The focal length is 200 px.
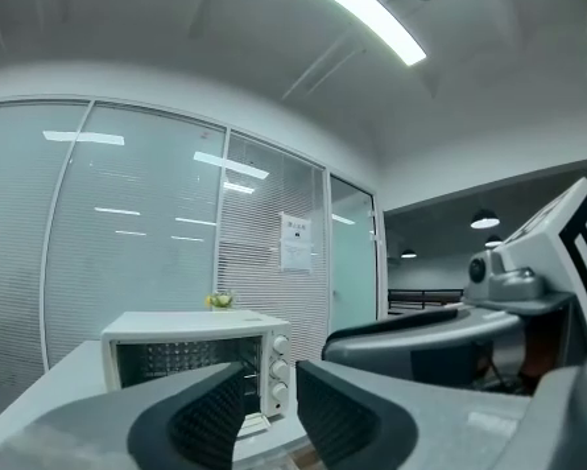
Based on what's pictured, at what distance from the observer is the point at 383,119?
9.110 ft

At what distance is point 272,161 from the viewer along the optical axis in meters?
1.757

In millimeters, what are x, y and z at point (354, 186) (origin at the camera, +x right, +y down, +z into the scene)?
(749, -598, 2444)

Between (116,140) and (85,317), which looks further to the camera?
(116,140)

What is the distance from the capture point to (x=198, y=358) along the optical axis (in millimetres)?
518

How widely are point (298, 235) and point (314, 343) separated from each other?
0.986 meters

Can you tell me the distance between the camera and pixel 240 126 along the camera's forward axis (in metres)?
1.646

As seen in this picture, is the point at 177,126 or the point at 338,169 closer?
the point at 177,126

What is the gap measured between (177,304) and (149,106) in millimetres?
1511

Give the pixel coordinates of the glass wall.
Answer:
[125,211]

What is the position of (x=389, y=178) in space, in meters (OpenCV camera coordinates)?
(1.305, -0.772, 2.609)

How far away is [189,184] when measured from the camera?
4.217ft

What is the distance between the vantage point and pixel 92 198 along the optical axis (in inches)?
34.80

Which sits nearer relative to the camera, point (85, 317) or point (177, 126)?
point (85, 317)

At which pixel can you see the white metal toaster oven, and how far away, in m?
(187,330), 0.328 m

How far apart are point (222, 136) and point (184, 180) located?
0.530 meters

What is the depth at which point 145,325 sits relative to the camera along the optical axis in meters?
0.318

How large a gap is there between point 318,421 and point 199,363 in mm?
636

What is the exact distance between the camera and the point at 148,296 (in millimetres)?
980
